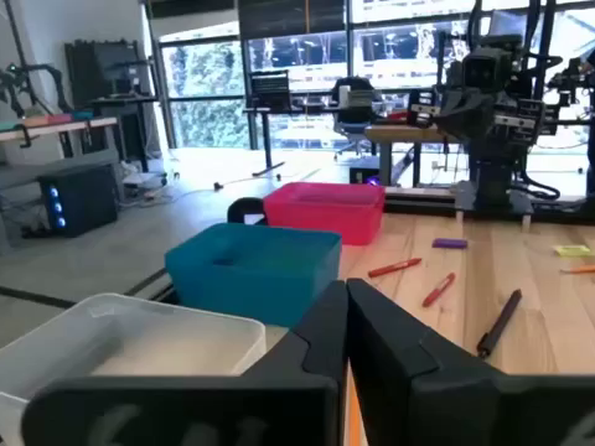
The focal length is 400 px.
What distance is the surface at <531, 327> from the camera at (centimeters)? Leave out the unit.
40

closest to cam between the surface at <103, 61> and the surface at <482, 354>?
surface at <482, 354>

quick q: the surface at <17, 305> under 480 cm from the cam?
yes

Which has more distance from the camera: the surface at <11, 74> or the surface at <393, 145>?
surface at <11, 74>

What's the straight distance from the surface at <73, 164> over to the surface at <393, 145> (centimeters)? Leave out the unit.
248

Estimate how far from the lens the surface at <73, 164> is. Answer in centimeters. Leave out the unit.
312

